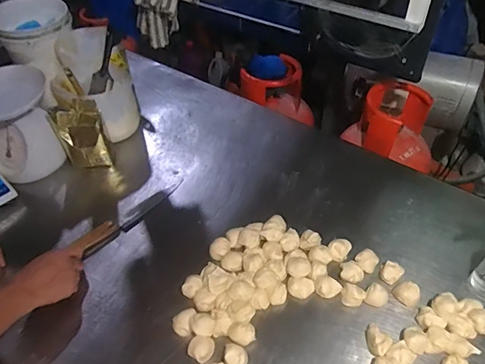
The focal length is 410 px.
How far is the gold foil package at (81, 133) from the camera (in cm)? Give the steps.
Edges: (74, 98), (108, 167)
Actual span ≈ 18.3 cm
Apparent span = √((108 − 74)² + (167 − 98)²) = 77 px
Distance from the camera = focal length × actual span / apparent span = 410 × 18.3 / 77 = 97.4 cm
